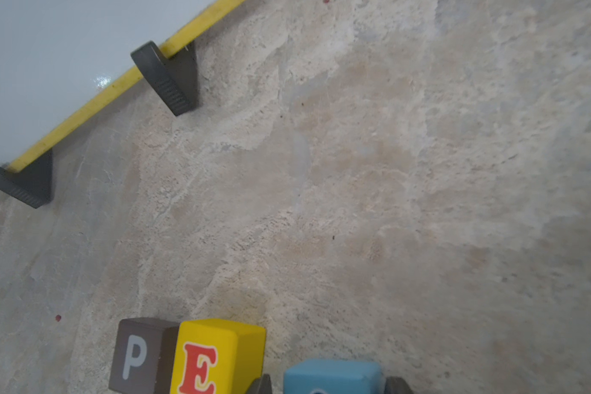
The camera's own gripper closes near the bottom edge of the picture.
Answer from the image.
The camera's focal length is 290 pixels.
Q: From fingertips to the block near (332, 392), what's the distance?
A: 1.8 cm
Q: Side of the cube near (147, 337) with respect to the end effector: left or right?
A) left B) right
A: A) left
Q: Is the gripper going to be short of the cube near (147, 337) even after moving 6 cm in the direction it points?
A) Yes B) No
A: B) No
